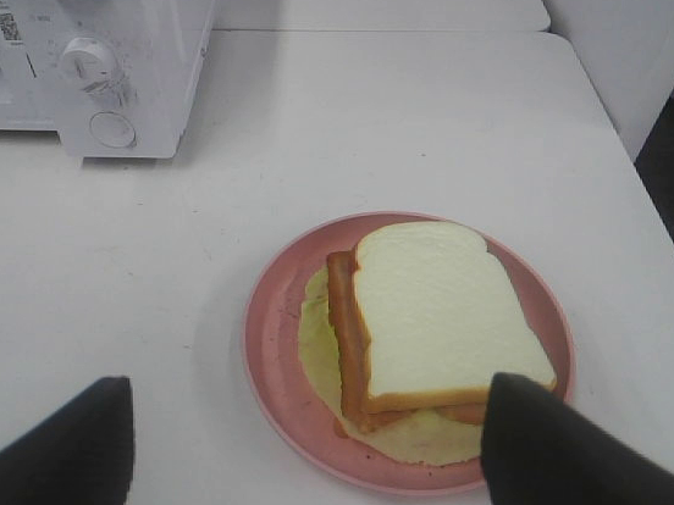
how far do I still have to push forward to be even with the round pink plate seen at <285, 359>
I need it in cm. 24.4
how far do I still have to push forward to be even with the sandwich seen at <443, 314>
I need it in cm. 23.1
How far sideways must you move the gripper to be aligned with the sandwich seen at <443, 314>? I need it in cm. right 8.7
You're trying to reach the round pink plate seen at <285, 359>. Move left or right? left
